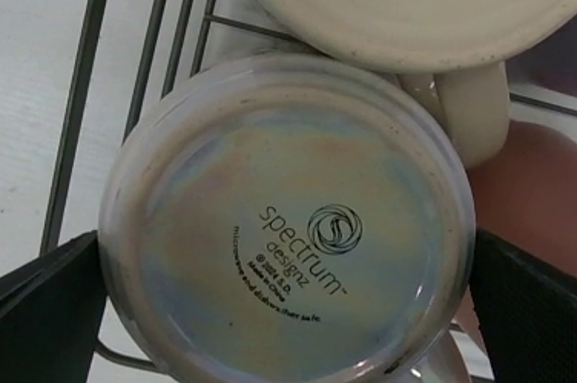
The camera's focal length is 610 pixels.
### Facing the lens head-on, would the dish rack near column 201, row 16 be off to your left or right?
Right

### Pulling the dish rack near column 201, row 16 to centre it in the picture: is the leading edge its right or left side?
Right

